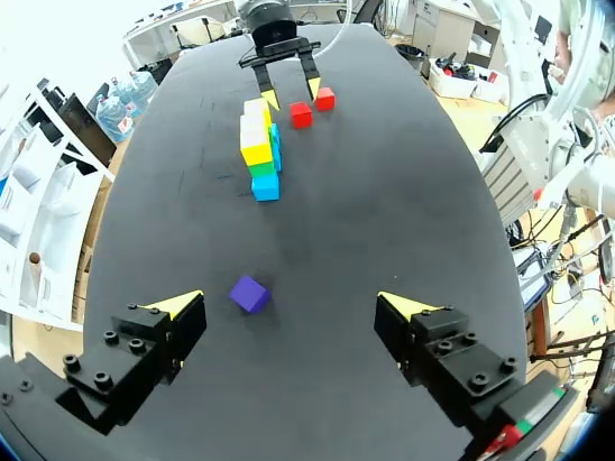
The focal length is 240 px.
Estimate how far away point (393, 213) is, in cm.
28.7
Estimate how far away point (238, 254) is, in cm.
28.9
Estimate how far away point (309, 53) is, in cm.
32.2
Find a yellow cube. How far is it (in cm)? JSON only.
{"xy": [254, 134], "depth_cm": 26.0}
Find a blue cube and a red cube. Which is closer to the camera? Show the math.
Blue cube: pixel (264, 186), depth ≈ 29.7 cm
Red cube: pixel (302, 117), depth ≈ 36.0 cm
Compare the depths: 29.7 < 36.0
Closer: blue cube
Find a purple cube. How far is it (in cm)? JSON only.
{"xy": [249, 294], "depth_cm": 23.5}
